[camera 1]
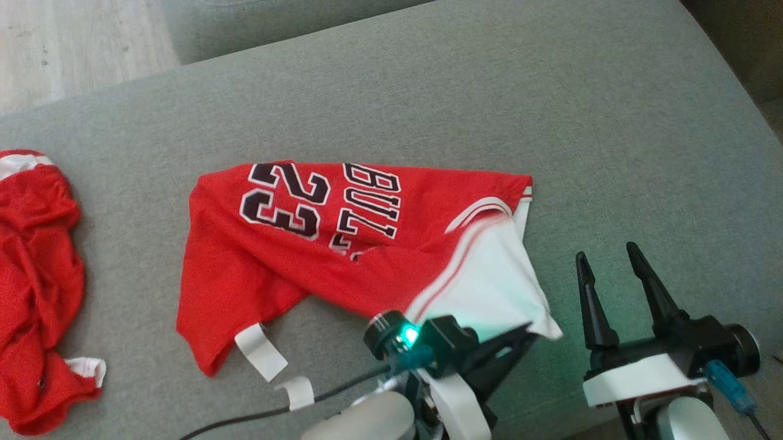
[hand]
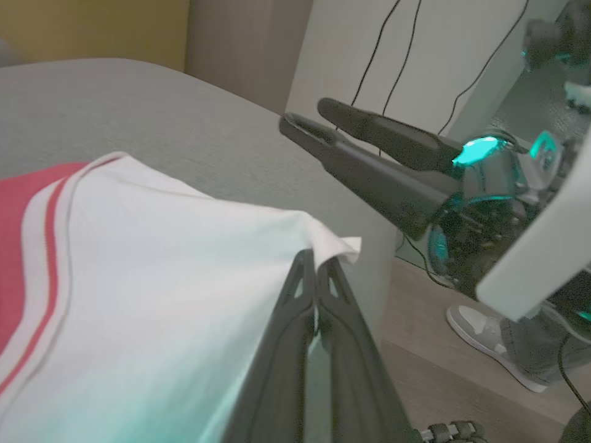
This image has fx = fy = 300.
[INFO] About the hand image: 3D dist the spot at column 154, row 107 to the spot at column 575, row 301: 43.5 cm
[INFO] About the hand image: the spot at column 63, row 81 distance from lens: 38.0 cm
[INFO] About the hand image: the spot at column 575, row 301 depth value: 9.8 cm
